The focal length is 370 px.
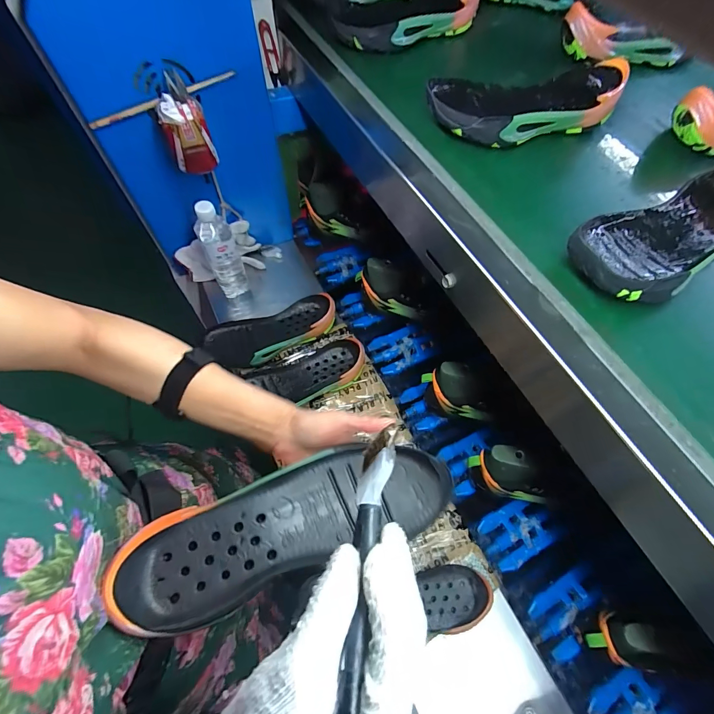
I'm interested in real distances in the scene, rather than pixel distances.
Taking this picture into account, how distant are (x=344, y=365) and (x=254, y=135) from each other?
0.485 m

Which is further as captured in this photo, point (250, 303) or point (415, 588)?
point (250, 303)

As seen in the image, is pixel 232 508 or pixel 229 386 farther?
pixel 229 386

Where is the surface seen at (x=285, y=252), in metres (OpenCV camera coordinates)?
(-0.167, -0.244, 0.895)

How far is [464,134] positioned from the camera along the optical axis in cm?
47.1

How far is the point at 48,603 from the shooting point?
182 mm

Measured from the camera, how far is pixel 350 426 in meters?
0.355

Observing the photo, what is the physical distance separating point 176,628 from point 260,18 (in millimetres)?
798

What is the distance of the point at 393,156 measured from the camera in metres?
0.492

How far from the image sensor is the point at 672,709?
51.9 cm

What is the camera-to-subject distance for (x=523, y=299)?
1.178 feet

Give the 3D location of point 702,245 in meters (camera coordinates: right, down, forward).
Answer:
(0.372, -0.118, 0.381)

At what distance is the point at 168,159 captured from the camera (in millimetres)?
662

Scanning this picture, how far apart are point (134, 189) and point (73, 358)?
1.567 feet

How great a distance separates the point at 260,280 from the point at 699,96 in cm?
79.2

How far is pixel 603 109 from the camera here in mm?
483

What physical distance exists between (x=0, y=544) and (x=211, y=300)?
2.441ft

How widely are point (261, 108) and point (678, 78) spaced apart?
2.287 feet

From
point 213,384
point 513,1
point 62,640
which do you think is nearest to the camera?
point 62,640

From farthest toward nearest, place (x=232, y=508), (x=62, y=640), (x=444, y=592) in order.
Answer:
(x=444, y=592) → (x=232, y=508) → (x=62, y=640)

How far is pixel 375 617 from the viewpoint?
18.6 centimetres

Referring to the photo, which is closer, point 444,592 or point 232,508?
point 232,508

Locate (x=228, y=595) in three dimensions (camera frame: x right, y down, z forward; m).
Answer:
(-0.097, 0.183, 0.277)
